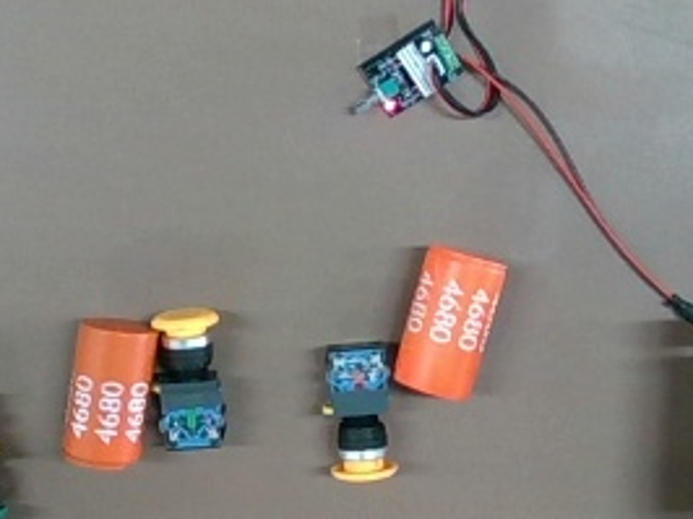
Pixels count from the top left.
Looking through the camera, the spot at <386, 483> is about 611 mm away.
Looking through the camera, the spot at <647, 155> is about 601 mm away.
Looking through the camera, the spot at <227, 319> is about 598 mm away.
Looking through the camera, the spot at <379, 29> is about 586 mm away.
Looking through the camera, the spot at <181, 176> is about 588 mm away.
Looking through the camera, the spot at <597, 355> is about 610 mm away.
